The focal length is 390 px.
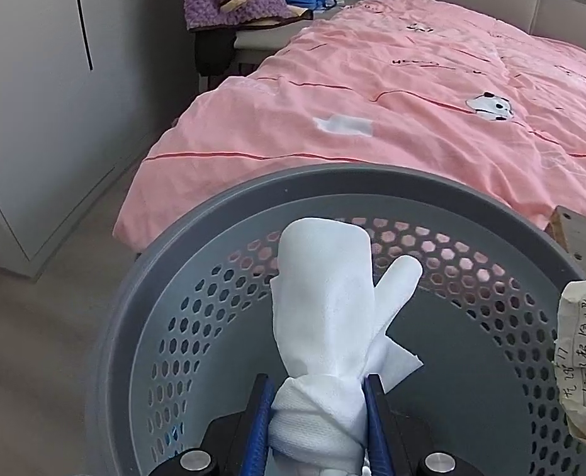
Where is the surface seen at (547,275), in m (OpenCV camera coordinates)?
(0.151, 0.017, 0.194)

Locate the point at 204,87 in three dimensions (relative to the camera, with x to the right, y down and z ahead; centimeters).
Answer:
(-33.8, -58.0, 137.7)

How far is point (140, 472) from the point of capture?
0.394ft

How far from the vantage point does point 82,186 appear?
120.4cm

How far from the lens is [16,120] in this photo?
0.846 meters

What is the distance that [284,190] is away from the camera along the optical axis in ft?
0.757

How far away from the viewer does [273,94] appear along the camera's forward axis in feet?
1.876

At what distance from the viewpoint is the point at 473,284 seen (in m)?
0.247

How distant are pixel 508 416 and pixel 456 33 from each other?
4.152 ft

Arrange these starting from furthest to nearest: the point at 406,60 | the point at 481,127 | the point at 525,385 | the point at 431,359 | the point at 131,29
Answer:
the point at 131,29, the point at 406,60, the point at 481,127, the point at 431,359, the point at 525,385

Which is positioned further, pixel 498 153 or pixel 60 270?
pixel 60 270

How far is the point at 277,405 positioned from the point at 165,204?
0.426 m

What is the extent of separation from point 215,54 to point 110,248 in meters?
0.733

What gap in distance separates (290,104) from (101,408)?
0.483m

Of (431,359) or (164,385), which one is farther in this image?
(431,359)

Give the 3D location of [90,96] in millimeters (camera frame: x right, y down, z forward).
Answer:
(-679, -501, 1119)

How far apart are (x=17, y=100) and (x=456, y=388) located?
118.1 centimetres

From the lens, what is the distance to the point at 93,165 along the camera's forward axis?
1237mm

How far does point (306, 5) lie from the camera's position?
4.920 ft

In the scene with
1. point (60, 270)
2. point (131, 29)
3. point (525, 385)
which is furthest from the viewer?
point (131, 29)

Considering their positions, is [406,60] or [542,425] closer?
[542,425]

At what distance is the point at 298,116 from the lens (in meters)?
0.492

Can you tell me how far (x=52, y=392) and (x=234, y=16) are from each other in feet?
4.141
